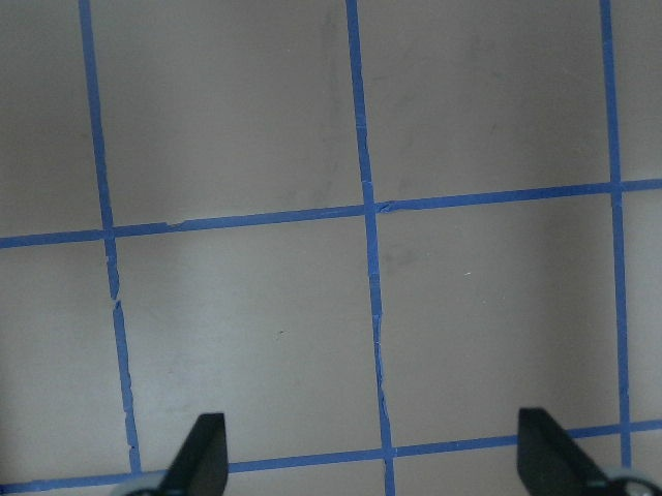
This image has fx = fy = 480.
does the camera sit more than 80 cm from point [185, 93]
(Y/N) N
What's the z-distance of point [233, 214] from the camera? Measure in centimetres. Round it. About 45 cm
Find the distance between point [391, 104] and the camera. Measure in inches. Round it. About 18 in
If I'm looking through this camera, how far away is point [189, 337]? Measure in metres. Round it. About 0.46 m
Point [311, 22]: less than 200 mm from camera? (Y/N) N
